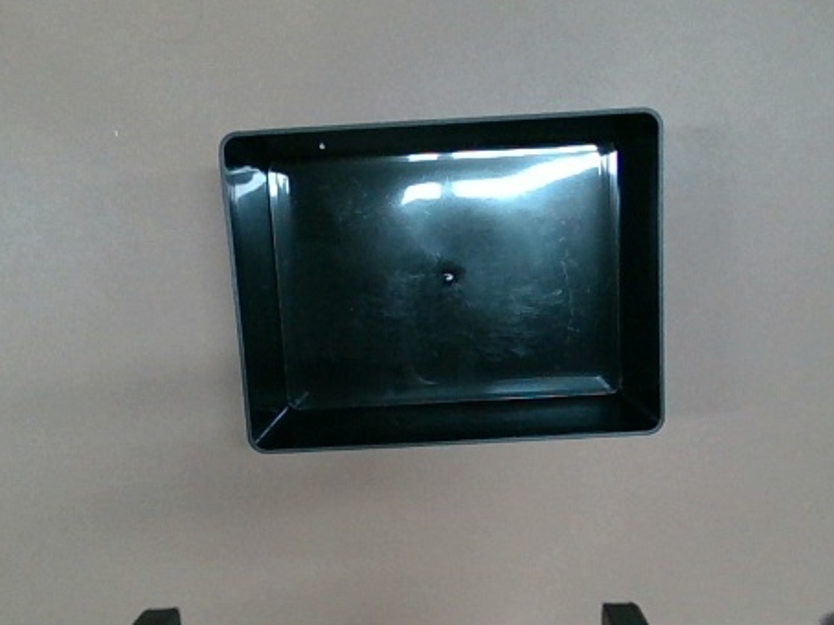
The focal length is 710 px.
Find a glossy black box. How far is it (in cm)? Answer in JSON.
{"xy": [449, 280], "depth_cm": 62.8}
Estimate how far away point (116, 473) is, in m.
0.665
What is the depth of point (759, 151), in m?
0.604
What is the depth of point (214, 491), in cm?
66.7
